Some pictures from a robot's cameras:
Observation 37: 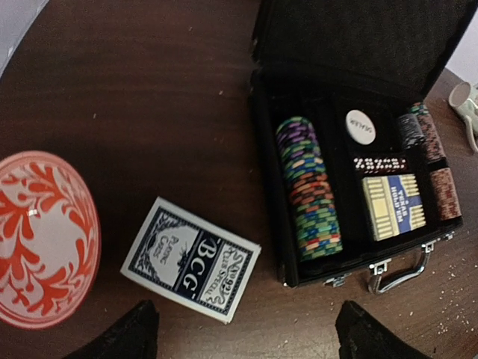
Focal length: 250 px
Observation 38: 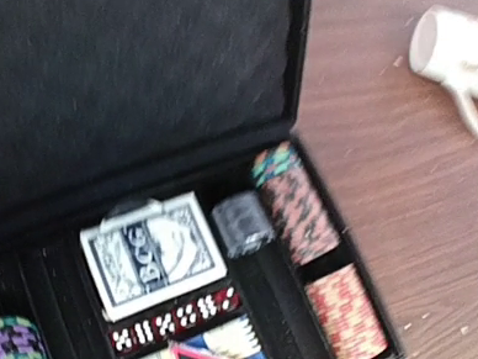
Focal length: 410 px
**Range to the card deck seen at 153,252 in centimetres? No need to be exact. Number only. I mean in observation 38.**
28

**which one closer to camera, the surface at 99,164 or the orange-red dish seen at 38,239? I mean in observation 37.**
orange-red dish seen at 38,239

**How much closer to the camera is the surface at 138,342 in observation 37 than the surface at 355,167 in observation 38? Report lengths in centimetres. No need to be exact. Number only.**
31

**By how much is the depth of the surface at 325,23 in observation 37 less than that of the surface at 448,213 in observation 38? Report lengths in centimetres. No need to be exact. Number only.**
17

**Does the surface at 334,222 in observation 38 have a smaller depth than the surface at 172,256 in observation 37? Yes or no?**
No.

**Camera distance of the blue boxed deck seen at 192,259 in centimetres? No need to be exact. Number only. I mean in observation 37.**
18

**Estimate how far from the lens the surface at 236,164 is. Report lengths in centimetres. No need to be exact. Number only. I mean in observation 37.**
23

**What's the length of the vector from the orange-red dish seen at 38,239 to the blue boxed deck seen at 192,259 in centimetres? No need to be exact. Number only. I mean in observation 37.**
13

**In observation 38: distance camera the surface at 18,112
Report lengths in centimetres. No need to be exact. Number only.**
23

